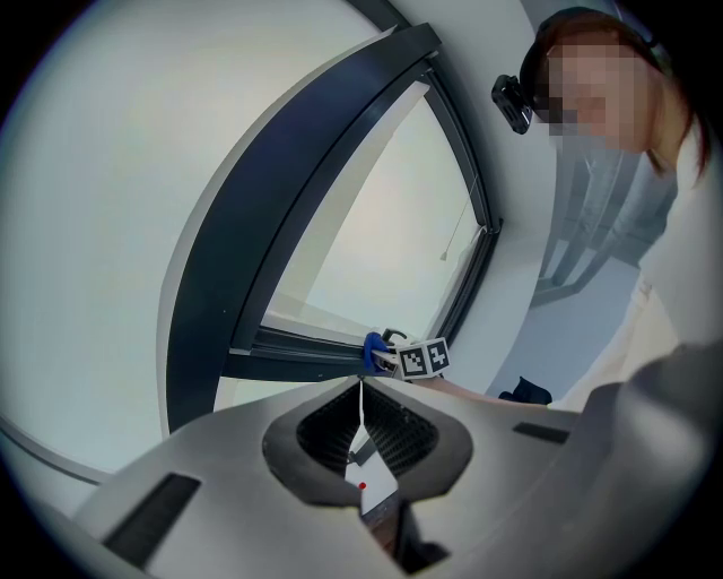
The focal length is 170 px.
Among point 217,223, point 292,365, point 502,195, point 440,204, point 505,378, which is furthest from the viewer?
point 505,378

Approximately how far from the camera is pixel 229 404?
0.304 m

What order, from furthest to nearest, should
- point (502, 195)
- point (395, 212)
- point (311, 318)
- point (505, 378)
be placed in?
point (505, 378), point (502, 195), point (395, 212), point (311, 318)

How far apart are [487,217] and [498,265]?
9.70 inches

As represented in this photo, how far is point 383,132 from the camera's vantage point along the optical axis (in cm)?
31.0

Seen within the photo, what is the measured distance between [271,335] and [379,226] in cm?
33.2

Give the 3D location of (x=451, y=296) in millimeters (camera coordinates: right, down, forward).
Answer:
(447, 29, 777)

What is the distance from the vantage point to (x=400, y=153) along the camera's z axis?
1.173 ft

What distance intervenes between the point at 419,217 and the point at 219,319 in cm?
52.8

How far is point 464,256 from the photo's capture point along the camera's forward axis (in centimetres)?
75.3

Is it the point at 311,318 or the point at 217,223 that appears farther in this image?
the point at 311,318

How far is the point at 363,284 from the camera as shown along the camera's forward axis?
0.433 m

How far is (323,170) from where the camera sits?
0.669 ft

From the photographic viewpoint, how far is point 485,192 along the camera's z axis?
1.761 ft

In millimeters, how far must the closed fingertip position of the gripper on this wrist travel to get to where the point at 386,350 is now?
325

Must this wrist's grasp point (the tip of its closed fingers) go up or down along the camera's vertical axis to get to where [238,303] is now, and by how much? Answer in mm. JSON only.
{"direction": "up", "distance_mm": 38}

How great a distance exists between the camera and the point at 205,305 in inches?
5.95

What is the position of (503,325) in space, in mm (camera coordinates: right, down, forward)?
(648, 154, 632)

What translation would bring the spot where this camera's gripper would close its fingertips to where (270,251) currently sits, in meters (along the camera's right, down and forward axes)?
(-0.124, -0.105, 0.094)

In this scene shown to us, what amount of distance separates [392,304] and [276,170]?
1.529 feet

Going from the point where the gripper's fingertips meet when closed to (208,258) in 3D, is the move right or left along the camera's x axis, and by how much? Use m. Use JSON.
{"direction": "left", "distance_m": 0.165}

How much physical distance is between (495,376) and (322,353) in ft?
2.466

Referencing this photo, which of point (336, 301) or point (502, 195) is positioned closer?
point (336, 301)

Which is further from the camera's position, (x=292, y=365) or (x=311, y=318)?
(x=311, y=318)

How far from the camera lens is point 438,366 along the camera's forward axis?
0.286m

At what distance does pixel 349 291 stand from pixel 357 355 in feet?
0.534

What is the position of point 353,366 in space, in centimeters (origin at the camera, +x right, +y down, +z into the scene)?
(-1.8, 19.2, 40.9)
